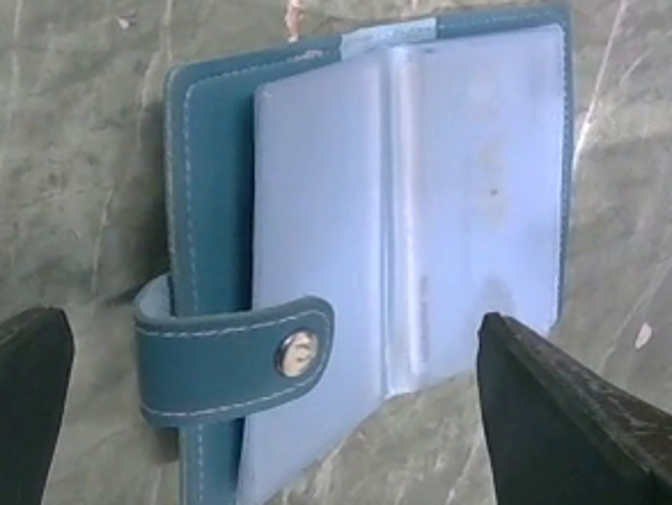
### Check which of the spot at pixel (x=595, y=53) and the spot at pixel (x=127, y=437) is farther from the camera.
It would be the spot at pixel (x=595, y=53).

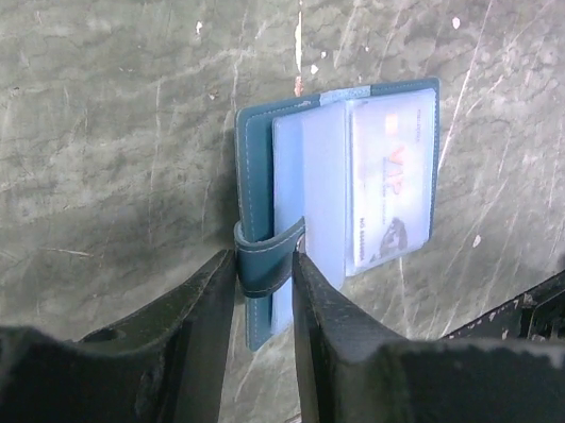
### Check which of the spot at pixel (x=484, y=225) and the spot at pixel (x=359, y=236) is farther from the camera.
It would be the spot at pixel (x=484, y=225).

